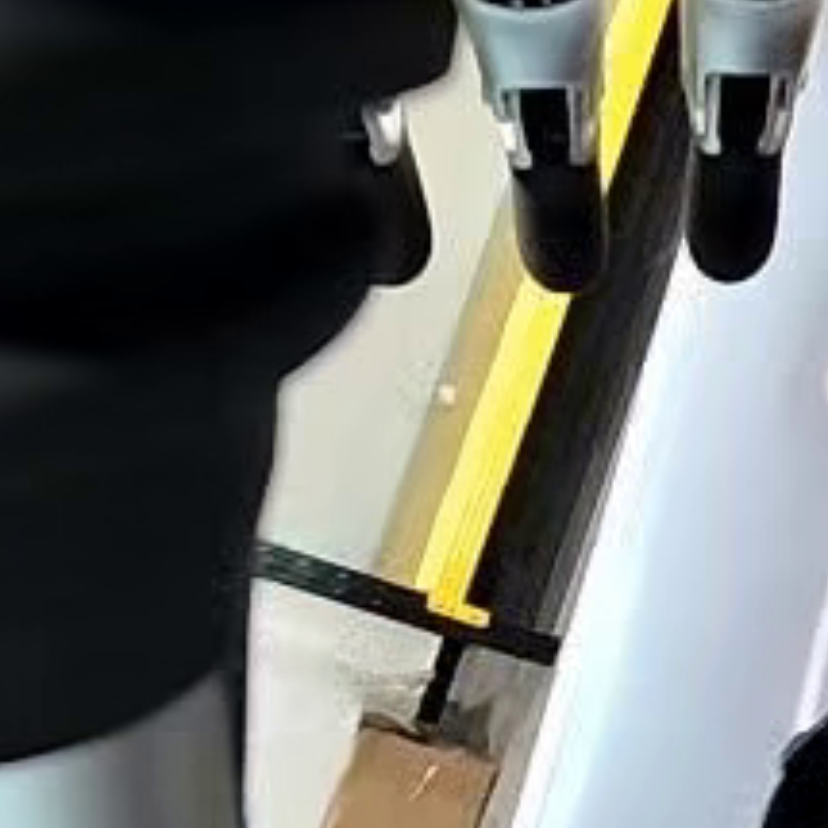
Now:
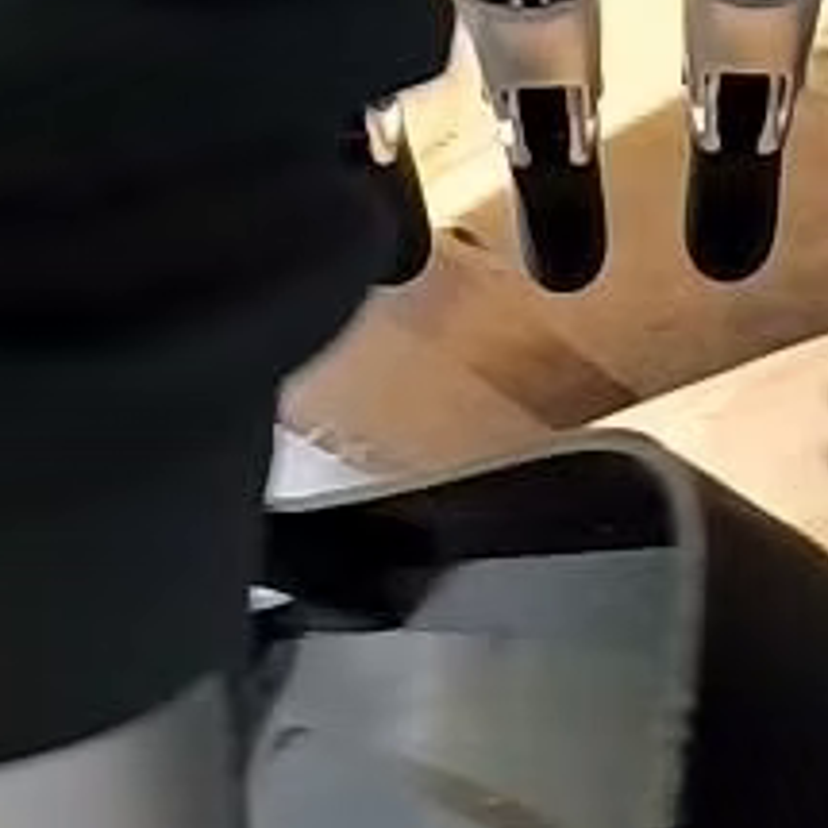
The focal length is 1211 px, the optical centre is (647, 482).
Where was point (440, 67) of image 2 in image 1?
on the gripper
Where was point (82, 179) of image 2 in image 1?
on the gripper
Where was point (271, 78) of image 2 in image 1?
on the gripper
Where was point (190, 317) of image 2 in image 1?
on the gripper
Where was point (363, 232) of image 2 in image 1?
on the gripper
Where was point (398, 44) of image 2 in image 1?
on the gripper
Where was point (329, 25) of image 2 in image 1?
on the gripper
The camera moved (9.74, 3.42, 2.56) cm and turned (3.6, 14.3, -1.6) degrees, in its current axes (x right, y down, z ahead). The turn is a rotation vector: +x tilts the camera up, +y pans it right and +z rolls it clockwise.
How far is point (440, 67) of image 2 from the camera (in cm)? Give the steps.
In image 1: it moves with the camera, so can't triangulate
Estimated depth ≈ 6.5 cm
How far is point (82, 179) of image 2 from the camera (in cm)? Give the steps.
In image 1: it moves with the camera, so can't triangulate
Estimated depth ≈ 5.0 cm
